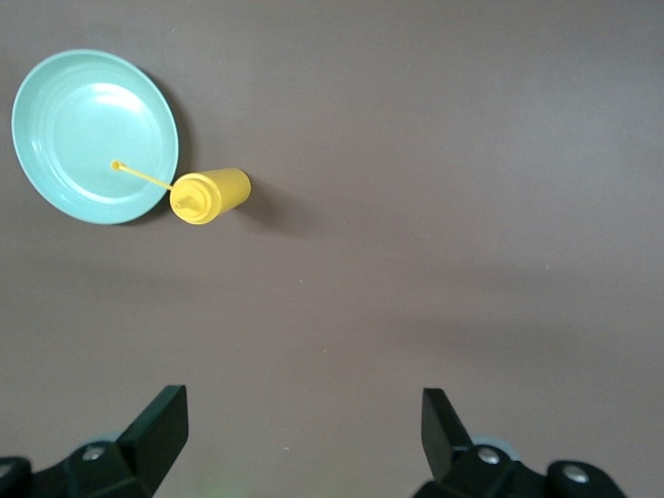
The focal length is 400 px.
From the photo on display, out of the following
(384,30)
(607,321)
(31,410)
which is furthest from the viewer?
(31,410)

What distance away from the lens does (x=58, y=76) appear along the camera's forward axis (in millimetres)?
466

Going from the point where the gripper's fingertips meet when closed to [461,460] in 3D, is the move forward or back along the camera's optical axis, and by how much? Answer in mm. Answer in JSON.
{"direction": "back", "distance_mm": 59}

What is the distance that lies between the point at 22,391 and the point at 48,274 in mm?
195

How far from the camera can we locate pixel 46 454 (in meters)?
0.61

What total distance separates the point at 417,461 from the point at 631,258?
0.41 metres

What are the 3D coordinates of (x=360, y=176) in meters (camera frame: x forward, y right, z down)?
(0.499, 0.032, -0.092)

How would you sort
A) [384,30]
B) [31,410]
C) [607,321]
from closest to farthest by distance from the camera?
[384,30] → [607,321] → [31,410]

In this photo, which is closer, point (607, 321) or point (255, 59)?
point (255, 59)

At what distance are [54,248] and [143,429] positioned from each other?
0.53 metres

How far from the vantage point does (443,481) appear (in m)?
0.09

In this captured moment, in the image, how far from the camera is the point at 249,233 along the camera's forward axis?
52.2 centimetres

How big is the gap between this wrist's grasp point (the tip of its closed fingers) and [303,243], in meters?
0.36

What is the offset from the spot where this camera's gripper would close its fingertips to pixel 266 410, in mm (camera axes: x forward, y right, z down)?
(420, -89, 173)

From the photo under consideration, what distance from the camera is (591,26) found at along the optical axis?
453 millimetres

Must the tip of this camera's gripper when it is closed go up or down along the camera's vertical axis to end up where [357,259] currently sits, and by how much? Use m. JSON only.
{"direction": "up", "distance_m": 0.048}

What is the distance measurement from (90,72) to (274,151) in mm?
232

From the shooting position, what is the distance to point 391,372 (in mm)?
563

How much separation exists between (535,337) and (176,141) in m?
0.53

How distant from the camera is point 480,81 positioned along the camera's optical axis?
0.47 m

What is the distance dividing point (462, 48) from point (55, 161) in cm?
51.3

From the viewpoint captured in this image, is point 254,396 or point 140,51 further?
point 254,396

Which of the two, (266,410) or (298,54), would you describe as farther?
(266,410)

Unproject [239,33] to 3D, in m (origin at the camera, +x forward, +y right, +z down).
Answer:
(0.465, -0.111, -0.253)

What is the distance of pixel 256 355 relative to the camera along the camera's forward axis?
0.56 metres

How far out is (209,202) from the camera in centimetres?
36.4

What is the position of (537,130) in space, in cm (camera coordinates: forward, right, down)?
(48.1, 24.5, -14.5)
